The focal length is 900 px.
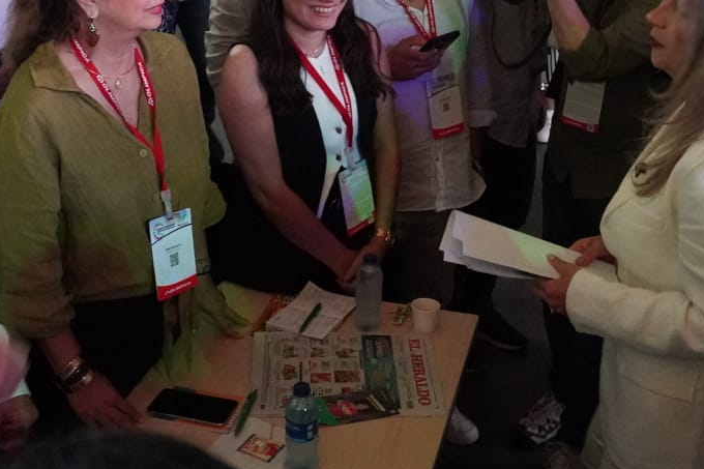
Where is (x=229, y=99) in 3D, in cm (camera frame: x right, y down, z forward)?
(-33, -36, 239)

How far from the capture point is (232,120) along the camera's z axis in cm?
242

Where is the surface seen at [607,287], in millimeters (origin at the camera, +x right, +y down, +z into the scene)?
(514, 102, 1855)

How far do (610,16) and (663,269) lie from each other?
113 cm

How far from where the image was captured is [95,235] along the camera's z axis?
2041mm

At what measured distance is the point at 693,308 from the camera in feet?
5.58

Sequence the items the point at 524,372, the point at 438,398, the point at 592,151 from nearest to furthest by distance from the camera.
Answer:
the point at 438,398 → the point at 592,151 → the point at 524,372

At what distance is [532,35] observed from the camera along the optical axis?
3.02 m

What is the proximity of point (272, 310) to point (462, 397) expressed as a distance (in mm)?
1216

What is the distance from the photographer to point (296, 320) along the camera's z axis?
2329mm

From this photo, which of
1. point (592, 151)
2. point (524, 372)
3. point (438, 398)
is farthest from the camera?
point (524, 372)

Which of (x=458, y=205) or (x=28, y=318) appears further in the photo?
(x=458, y=205)

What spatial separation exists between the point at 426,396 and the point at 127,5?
110 cm

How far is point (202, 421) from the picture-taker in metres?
1.98

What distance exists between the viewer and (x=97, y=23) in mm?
2026

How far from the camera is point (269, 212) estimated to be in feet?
8.19

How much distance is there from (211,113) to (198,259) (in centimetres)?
243

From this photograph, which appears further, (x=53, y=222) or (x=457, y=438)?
(x=457, y=438)

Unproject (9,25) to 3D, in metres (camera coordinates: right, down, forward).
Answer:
(-0.82, -0.50, 2.11)

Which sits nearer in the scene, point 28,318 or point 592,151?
point 28,318

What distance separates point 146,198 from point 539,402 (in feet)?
5.74

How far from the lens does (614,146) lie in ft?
8.71

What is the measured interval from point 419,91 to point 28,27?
1.25 metres
